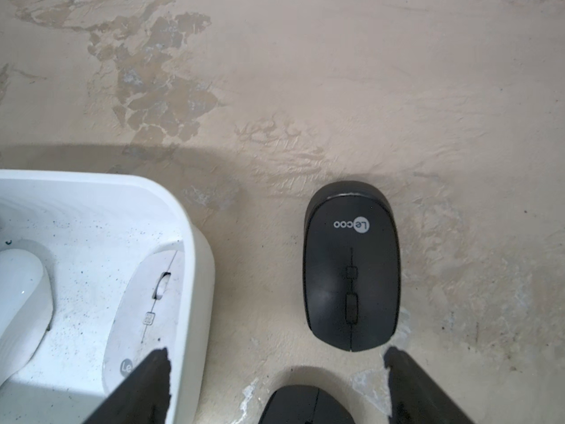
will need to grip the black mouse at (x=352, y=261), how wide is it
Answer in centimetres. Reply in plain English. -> To fit around the black mouse at (x=352, y=261), the fingers should spread 5.7 cm.
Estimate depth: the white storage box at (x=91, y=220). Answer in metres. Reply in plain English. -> From where the picture was taken, the white storage box at (x=91, y=220) is about 0.244 m away.
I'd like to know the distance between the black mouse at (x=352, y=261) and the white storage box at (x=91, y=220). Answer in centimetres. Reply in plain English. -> The actual distance between the black mouse at (x=352, y=261) and the white storage box at (x=91, y=220) is close to 20.7 cm.
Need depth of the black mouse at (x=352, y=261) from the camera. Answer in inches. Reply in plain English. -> The estimated depth of the black mouse at (x=352, y=261) from the camera is 7.1 in.
